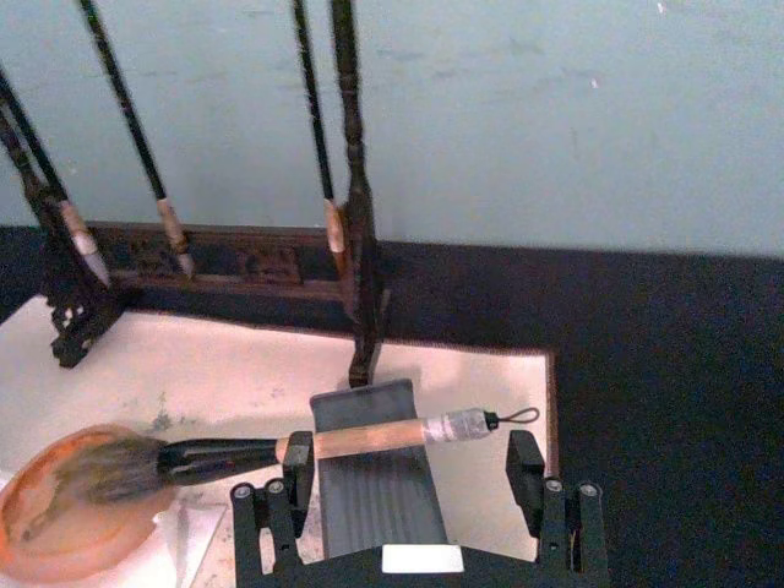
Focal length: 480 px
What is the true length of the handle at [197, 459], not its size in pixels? Around 0.066 metres long.
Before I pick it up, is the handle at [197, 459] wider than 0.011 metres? yes
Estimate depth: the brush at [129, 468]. I'd say 0.270 metres.
